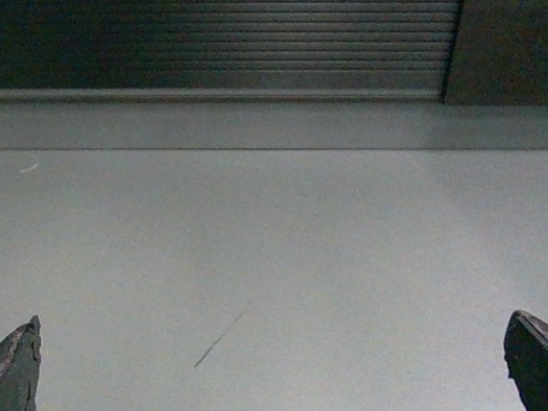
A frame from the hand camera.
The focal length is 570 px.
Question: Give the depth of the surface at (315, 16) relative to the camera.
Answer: Looking through the camera, the surface at (315, 16) is about 131.9 centimeters away.

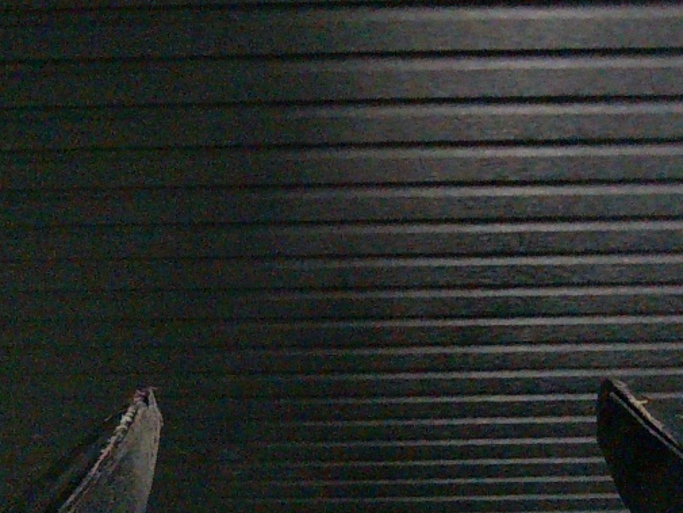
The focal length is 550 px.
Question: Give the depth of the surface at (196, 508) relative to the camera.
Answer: Looking through the camera, the surface at (196, 508) is about 42.8 centimeters away.

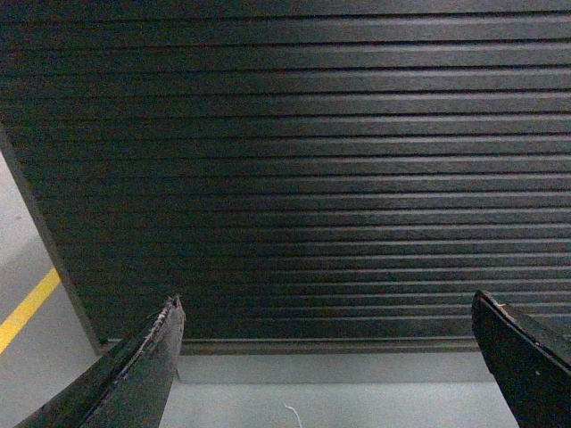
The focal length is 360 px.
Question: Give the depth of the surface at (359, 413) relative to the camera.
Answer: Looking through the camera, the surface at (359, 413) is about 59.7 centimeters away.

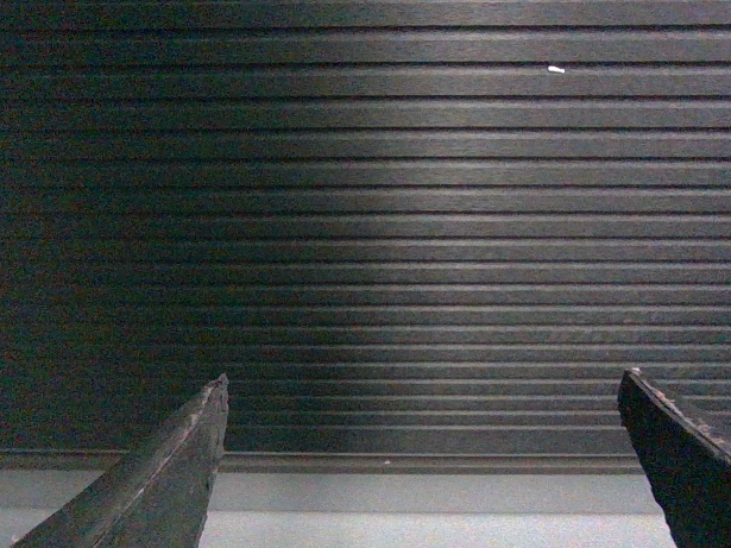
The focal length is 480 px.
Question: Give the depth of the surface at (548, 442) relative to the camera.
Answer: Looking through the camera, the surface at (548, 442) is about 50.6 centimeters away.

